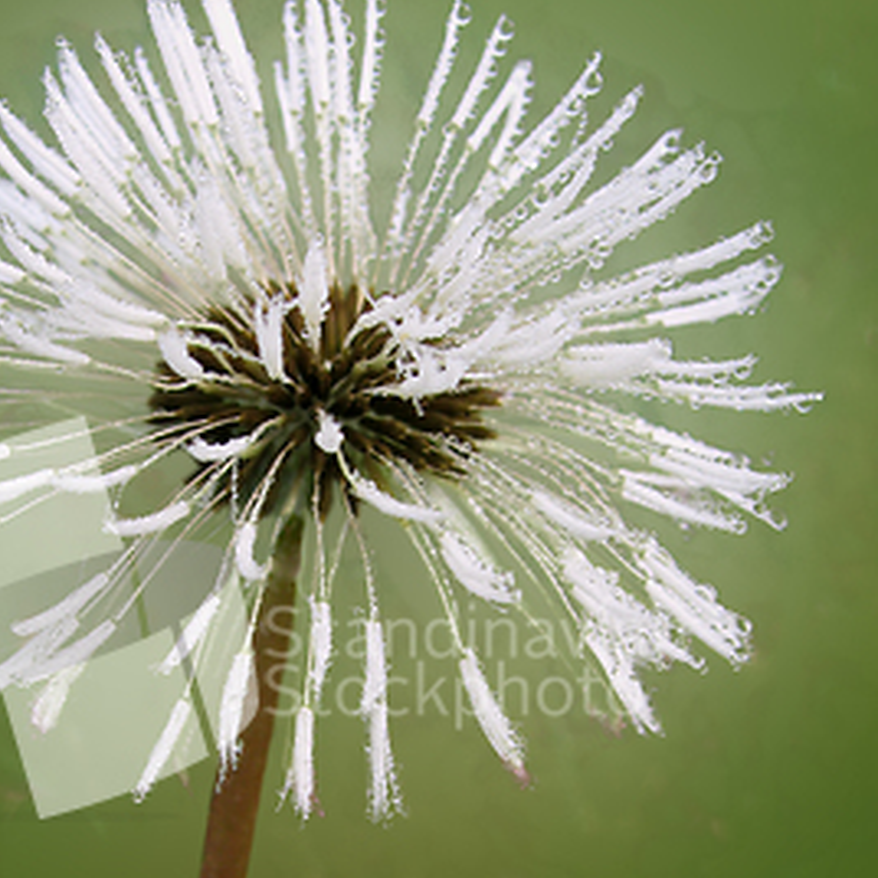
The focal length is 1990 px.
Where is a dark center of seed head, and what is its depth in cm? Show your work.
Location: (312, 398)
Edges: (155, 384), (493, 434)
Size in pixels = sqrt((493 - 155)**2 + (434 - 384)**2) = 342 px
Physical size ~ 1.4 cm
Distance = focal length * physical size / size in pixels = 1990 * 1.4 / 342 = 8.1 cm
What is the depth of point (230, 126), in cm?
8.2
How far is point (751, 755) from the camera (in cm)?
10.1
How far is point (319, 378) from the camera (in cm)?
8.0
